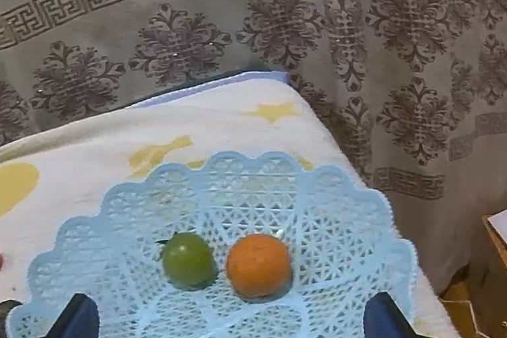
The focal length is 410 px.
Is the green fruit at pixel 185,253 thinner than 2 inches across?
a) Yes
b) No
a
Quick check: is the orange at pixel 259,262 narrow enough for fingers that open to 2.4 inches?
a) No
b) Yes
b
